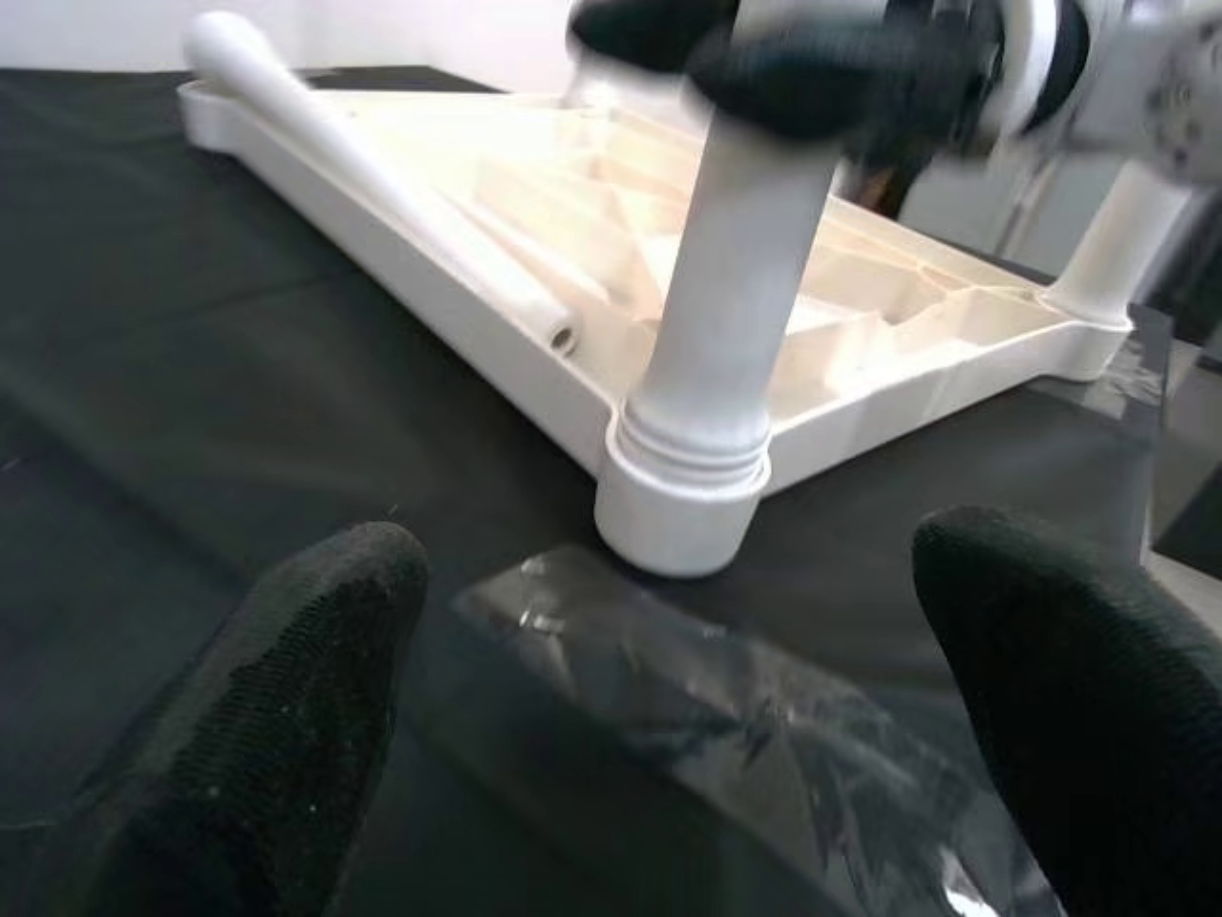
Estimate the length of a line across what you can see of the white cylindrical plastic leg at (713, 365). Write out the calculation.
Physical size: about 14.0 cm
Opposite edges: (655, 569), (776, 145)
Apparent size = sqrt((776 - 655)^2 + (569 - 145)^2) = 441 px
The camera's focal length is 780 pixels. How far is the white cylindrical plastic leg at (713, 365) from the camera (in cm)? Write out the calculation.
Depth = focal length * physical size / apparent size = 780 * 14.0 / 441 = 24.8 cm
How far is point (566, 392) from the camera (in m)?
0.304
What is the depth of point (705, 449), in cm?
24.9
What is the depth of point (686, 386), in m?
0.244
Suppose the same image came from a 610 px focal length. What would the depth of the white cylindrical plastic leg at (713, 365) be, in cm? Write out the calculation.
Depth = focal length * physical size / apparent size = 610 * 14.0 / 441 = 19.4 cm
